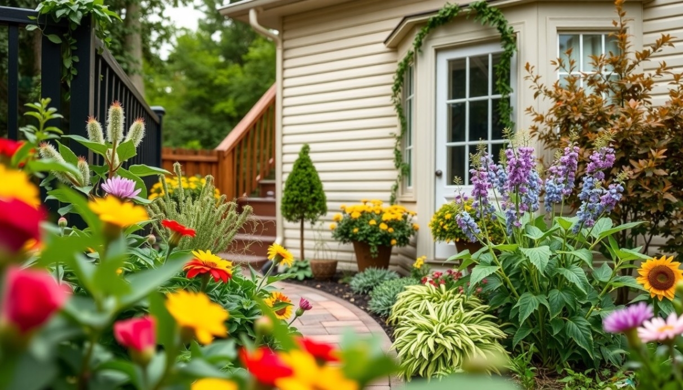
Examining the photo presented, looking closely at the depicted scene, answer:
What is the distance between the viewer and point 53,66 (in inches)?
77.7

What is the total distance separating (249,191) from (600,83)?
458cm

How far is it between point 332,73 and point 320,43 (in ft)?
1.33

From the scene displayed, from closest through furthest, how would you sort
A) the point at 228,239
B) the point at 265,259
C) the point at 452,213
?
the point at 228,239, the point at 452,213, the point at 265,259

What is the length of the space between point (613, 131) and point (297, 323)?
95.8 inches

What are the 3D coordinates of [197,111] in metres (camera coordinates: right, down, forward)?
(-4.48, -2.59, 15.93)

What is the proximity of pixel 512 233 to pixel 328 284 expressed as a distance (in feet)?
7.77

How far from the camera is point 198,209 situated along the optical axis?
2.34 m

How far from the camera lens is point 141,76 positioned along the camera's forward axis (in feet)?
27.0

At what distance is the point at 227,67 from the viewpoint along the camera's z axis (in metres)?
16.8

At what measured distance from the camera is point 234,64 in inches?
648

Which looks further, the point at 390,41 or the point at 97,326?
the point at 390,41

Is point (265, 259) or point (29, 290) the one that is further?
point (265, 259)

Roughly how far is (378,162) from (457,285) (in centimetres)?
275

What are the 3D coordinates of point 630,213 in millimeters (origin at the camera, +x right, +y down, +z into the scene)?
(2193, 143, 3877)

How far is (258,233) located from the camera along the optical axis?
6562 millimetres

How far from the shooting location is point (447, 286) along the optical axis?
10.8 ft

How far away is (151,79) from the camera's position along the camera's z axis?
1253cm

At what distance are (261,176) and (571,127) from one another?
14.3ft

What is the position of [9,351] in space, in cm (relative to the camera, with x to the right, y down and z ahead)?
(-28, 13, 43)

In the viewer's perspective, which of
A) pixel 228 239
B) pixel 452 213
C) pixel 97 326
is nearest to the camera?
pixel 97 326

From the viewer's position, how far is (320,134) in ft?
19.5

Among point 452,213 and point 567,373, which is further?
point 452,213
